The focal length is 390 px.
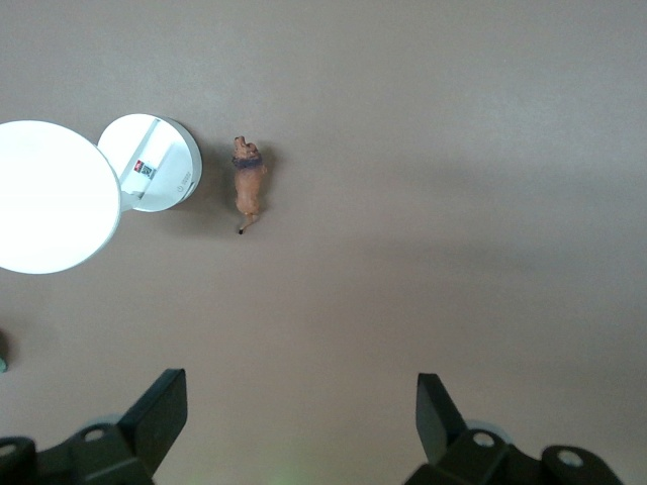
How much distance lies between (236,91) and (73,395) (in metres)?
0.525

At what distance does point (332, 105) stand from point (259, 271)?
0.790 ft

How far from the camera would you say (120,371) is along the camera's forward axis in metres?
0.593

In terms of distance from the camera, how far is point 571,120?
0.492m

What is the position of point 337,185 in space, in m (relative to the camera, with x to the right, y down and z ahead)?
(0.014, -0.081, 0.515)

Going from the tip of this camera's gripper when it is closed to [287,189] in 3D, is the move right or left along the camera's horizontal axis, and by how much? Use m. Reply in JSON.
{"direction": "left", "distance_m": 0.041}

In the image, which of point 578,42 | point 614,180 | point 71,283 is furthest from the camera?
point 71,283

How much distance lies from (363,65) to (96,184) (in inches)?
13.00

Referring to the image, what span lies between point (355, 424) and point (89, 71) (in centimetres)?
61.7

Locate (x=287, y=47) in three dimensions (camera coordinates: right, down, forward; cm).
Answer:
(-4.7, -23.9, 46.9)

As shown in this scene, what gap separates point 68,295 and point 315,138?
418 mm

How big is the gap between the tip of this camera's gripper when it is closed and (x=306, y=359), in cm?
43.5

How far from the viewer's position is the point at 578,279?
551 millimetres

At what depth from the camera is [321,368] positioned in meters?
0.591

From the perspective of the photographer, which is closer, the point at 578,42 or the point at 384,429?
the point at 578,42

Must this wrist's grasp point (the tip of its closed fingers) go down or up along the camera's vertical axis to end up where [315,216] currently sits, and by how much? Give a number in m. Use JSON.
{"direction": "up", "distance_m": 0.103}

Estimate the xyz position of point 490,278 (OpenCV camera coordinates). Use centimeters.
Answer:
(23.1, 4.4, 55.0)

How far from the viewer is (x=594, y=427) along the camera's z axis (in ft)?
2.037

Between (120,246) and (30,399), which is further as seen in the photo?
(30,399)

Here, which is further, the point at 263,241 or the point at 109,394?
the point at 109,394

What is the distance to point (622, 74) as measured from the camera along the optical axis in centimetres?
47.7

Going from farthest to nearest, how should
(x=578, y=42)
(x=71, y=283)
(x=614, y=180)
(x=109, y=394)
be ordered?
1. (x=109, y=394)
2. (x=71, y=283)
3. (x=614, y=180)
4. (x=578, y=42)

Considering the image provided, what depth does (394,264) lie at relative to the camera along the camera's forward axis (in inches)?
21.43

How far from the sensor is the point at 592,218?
0.526 m

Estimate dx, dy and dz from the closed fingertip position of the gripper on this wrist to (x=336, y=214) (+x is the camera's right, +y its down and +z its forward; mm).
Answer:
(23, -105, 361)

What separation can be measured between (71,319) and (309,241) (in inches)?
14.60

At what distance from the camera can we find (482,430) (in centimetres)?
10.7
